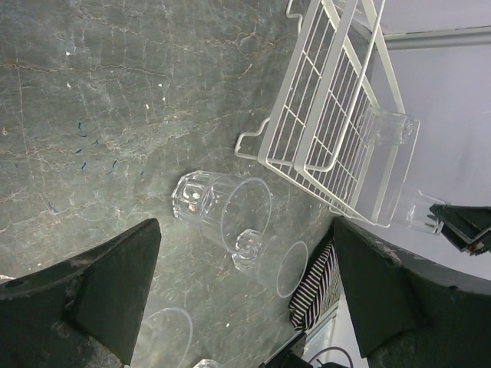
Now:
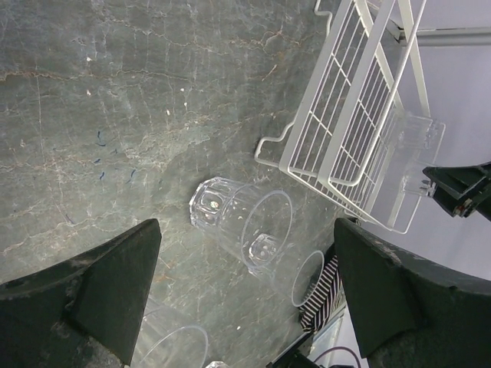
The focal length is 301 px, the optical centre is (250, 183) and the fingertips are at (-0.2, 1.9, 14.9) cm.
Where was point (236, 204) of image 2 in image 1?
[219, 197]
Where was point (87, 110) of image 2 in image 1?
[68, 101]
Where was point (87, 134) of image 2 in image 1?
[67, 125]
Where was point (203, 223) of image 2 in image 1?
[186, 215]
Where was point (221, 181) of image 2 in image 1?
[202, 173]
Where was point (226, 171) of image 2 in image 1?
[207, 165]
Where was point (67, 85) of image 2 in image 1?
[47, 77]
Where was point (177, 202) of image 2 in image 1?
[159, 194]
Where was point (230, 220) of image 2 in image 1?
[213, 213]
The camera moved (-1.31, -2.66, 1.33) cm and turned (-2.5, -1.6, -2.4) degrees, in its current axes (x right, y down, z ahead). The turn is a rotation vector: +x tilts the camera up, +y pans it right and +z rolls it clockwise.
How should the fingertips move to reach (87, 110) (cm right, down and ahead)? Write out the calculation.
Match in image 1: (68, 101)
Lens distortion: small
Corrected for the turn = (68, 101) rotated by (2.5, 1.6, 2.4) degrees = (81, 81)
Shift in y = 81 - 110 = -29 px
Pixels from centre = 81 - 183 = -102 px
Depth = (focal length * move down - pixels from centre * move ahead) / shift = (301 * (-2.66) - (-102) * 1.33) / (-29) = (-800.66 - (-135.66)) / (-29) = -665 / (-29) = 22.9 cm
Right of the camera ~ -12.5 cm
Down from the camera ~ -5.7 cm
From the fingertips = (right, down, depth) - fingertips = (-12.5, -5.7, 22.9) - (-0.2, 1.9, 14.9) = (-12.3, -7.6, 8.0) cm
Would the fingertips close on that exact spot? no
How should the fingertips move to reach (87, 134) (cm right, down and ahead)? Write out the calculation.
Match in image 1: (67, 125)
Lens distortion: small
Corrected for the turn = (67, 125) rotated by (2.5, 1.6, 2.4) degrees = (79, 105)
Shift in y = 105 - 134 = -29 px
Pixels from centre = 105 - 183 = -78 px
Depth = (focal length * move down - pixels from centre * move ahead) / shift = (301 * (-2.66) - (-78) * 1.33) / (-29) = (-800.66 - (-103.74)) / (-29) = -696.92 / (-29) = 24.0 cm
Right of the camera ~ -13.2 cm
Down from the camera ~ -4.0 cm
From the fingertips = (right, down, depth) - fingertips = (-13.2, -4.0, 24.0) - (-0.2, 1.9, 14.9) = (-13.0, -5.9, 9.1) cm
Would the fingertips close on that exact spot? no
